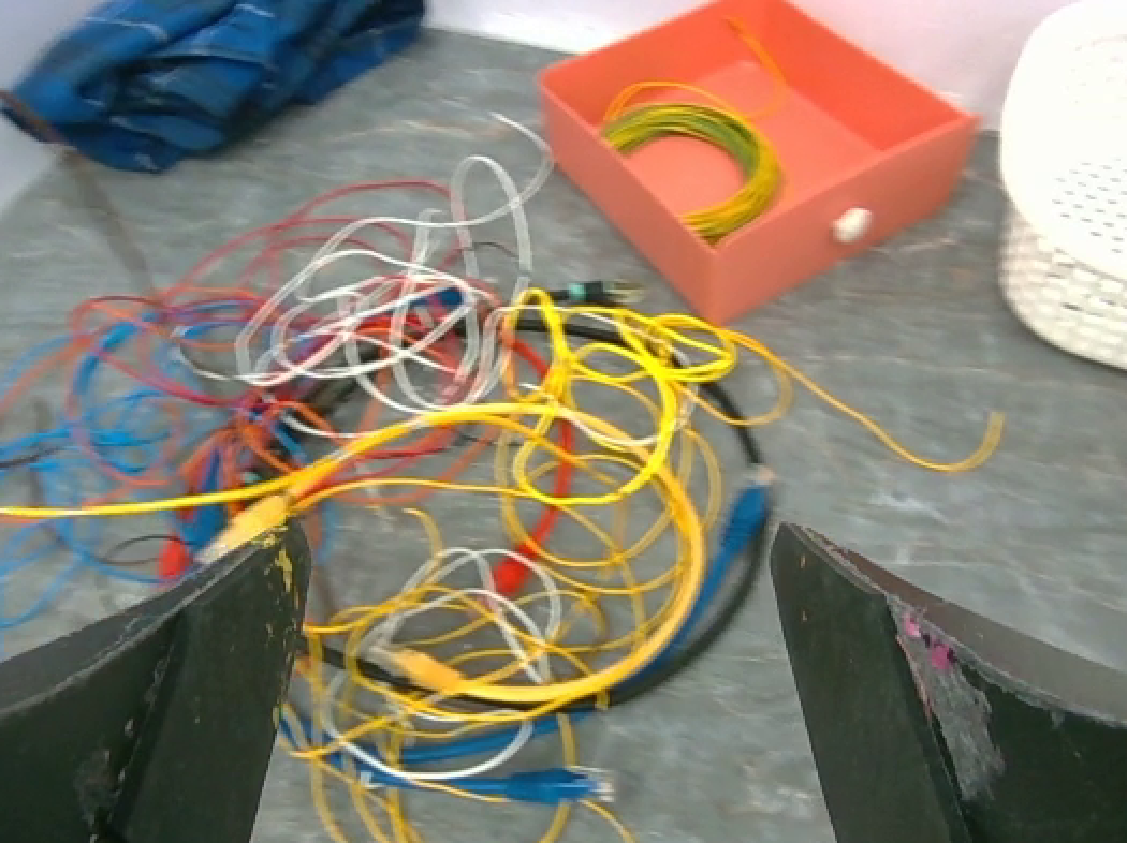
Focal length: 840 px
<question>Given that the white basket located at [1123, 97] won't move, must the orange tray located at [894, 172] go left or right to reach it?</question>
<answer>Right.</answer>
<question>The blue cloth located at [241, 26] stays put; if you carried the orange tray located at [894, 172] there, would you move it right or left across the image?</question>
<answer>Left.</answer>
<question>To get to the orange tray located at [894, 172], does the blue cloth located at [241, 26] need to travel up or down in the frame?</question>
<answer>Down.</answer>
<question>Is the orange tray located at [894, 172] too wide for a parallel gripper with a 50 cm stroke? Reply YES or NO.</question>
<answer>NO.</answer>
